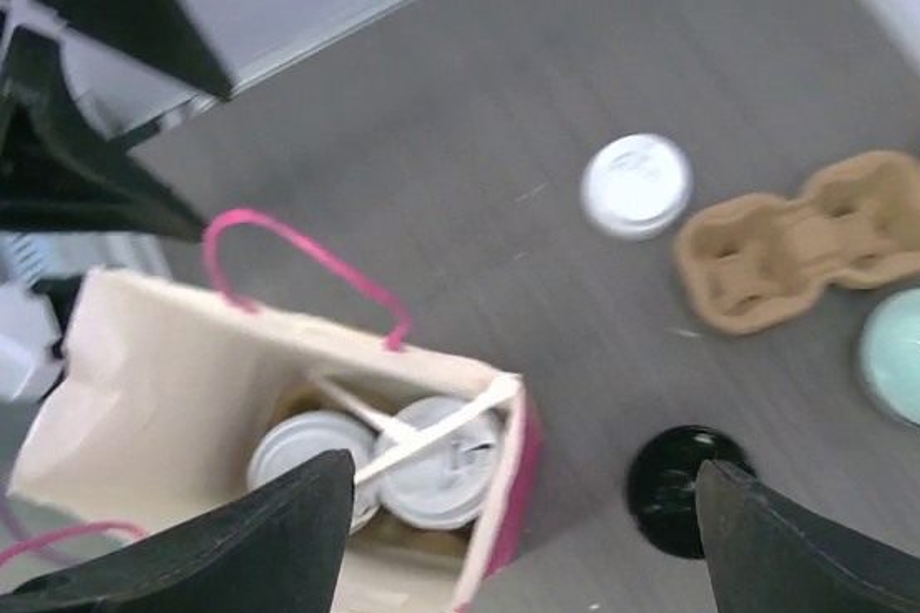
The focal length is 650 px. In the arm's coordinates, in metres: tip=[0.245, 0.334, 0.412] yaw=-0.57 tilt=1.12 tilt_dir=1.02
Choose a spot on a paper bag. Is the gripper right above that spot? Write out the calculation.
Paper bag: pixel (160, 412)
Where the gripper would land: (546, 536)
Offset right in the image ≈ -0.209 m
Offset up in the image ≈ 0.058 m
Image right, in the arm's axes = (cos(yaw), sin(yaw)) = (cos(-0.57), sin(-0.57)) = (0.842, -0.540)
Image up, in the arm's axes = (-sin(yaw), cos(yaw)) = (0.540, 0.842)
Move = offset right × image right + offset up × image up = -0.209 × (0.842, -0.540) + 0.058 × (0.540, 0.842) = (-0.145, 0.162) m
Goal = tip + move = (0.245, 0.334) + (-0.145, 0.162) = (0.100, 0.496) m
Length of the move = √((-0.145)² + 0.162²) = 0.217 m
Lined up (within 0.02 m)? 0.217 ≥ 0.02, so no
